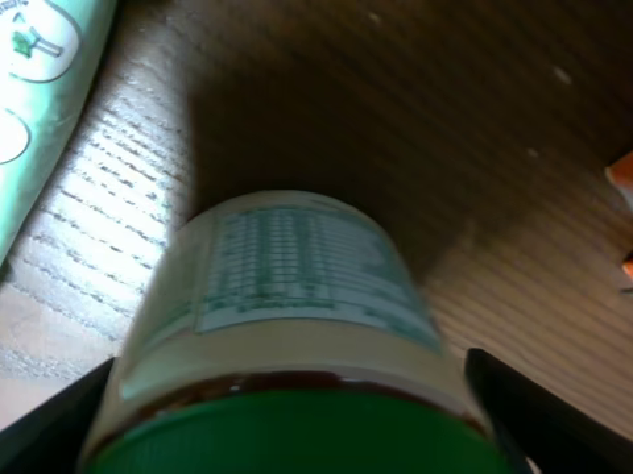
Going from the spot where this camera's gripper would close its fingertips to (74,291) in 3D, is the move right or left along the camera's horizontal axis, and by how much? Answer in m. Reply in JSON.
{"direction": "left", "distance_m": 0.060}

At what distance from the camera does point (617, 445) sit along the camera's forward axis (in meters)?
0.060

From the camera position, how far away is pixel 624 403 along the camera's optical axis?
157 millimetres

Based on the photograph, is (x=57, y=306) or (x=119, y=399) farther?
(x=57, y=306)

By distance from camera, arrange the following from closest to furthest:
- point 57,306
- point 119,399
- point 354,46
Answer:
point 119,399, point 354,46, point 57,306

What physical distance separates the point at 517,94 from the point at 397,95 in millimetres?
27

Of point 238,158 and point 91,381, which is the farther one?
point 238,158

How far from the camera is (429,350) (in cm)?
7.1

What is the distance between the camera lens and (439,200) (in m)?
0.110

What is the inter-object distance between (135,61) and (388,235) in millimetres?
72

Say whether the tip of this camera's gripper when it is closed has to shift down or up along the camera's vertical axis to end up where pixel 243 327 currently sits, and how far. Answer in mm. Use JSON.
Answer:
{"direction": "up", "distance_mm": 21}

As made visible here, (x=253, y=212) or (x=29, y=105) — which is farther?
(x=253, y=212)

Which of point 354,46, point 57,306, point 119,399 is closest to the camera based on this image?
point 119,399

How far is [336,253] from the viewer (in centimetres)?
8.3

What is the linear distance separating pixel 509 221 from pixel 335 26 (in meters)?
0.067

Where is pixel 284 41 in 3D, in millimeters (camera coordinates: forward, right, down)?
(88, -7, -41)

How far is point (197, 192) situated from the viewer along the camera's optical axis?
0.336ft

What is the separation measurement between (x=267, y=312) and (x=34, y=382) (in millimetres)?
107

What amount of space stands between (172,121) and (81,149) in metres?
0.022

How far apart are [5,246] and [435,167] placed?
100 mm

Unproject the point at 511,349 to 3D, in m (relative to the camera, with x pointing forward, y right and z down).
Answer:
(0.139, 0.061, 0.036)

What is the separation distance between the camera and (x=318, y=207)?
0.327ft

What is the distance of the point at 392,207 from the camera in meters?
0.110

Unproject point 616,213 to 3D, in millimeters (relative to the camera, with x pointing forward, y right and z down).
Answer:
(118, 79, -6)

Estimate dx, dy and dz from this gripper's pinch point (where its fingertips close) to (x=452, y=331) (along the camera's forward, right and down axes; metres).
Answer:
(0.038, 0.048, -0.006)

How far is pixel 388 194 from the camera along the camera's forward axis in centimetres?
10.8

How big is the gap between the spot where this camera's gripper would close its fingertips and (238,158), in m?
0.054
